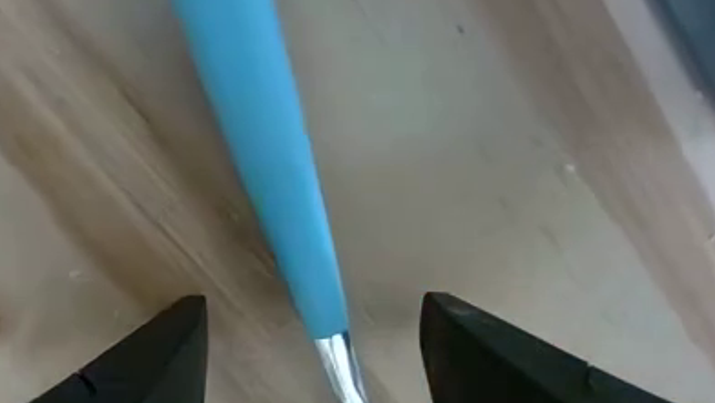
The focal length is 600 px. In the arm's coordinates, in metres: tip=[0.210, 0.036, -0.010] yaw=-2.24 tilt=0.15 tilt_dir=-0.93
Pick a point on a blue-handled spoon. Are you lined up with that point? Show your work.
Blue-handled spoon: at (274, 214)
Going straight down, the gripper lands at: (327, 326)
Error right in the image ~ -0.010 m
Error up in the image ~ 0.023 m
Image right, in the arm's axes = (cos(yaw), sin(yaw)) = (cos(-2.24), sin(-2.24)) = (-0.620, -0.784)
Image up, in the arm's axes = (-sin(yaw), cos(yaw)) = (0.784, -0.620)
Move = error right * image right + error up * image up = -0.010 * (-0.620, -0.784) + 0.023 * (0.784, -0.620) = (0.024, -0.006) m
Target = tip + move = (0.210, 0.036) + (0.024, -0.006) = (0.234, 0.030) m
Distance to move = sqrt(0.024**2 + (-0.006)**2) = 0.025 m
Lined up (within 0.02 m)? 0.025 >= 0.02, so no
